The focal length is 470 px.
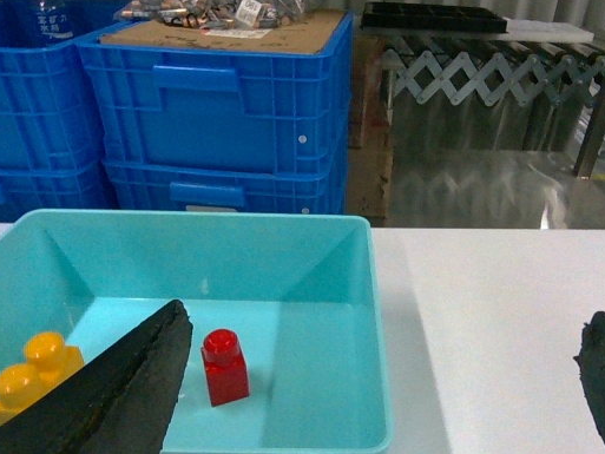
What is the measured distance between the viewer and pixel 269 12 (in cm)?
77.3

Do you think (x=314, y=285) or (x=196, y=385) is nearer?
(x=196, y=385)

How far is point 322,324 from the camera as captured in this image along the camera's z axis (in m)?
0.463

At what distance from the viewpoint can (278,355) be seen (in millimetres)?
432

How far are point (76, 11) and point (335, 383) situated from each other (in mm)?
872

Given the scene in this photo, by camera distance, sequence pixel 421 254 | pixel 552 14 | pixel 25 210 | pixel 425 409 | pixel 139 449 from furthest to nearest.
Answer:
pixel 552 14
pixel 25 210
pixel 421 254
pixel 425 409
pixel 139 449

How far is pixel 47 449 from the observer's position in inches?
2.61

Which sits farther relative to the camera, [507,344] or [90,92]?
[90,92]

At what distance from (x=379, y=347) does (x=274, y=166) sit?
1.264 feet

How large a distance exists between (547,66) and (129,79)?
1317mm

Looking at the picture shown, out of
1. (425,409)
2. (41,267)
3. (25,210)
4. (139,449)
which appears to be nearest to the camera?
(139,449)

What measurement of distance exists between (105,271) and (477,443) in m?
0.374

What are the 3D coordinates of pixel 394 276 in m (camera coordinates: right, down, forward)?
(0.104, 0.056, 0.531)

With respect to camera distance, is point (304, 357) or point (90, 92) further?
point (90, 92)

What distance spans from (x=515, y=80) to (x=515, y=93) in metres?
0.043

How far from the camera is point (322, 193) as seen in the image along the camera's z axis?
0.667 metres

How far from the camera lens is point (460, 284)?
51.9cm

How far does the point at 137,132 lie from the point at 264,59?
20.8 cm

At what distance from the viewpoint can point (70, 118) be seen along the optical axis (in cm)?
63.1

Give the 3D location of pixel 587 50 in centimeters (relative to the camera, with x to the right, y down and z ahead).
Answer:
(92.9, -57.8, 147.1)

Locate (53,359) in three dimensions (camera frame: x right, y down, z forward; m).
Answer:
(-0.183, 0.098, 0.364)

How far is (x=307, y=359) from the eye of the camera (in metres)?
0.427

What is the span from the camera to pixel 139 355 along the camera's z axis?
84 mm
